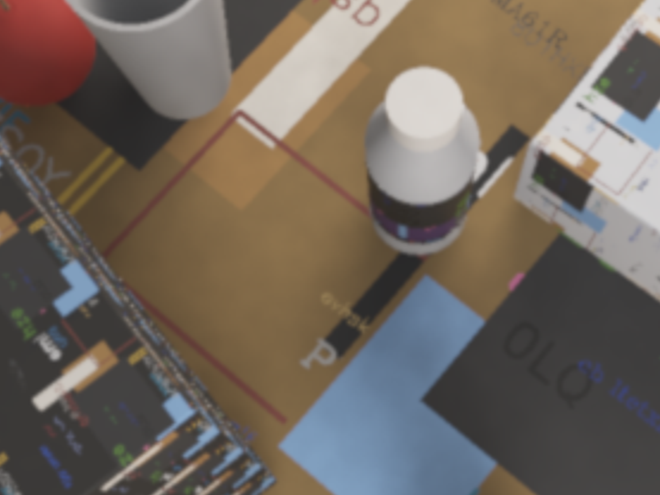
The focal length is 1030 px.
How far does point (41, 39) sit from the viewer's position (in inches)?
19.65

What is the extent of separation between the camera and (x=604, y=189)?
44.4 cm

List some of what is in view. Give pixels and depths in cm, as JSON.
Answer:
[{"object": "bottle", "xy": [420, 163], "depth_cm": 42.1}]

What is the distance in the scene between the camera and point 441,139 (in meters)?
0.407

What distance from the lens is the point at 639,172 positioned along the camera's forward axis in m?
0.445

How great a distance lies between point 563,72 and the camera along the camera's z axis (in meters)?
0.535
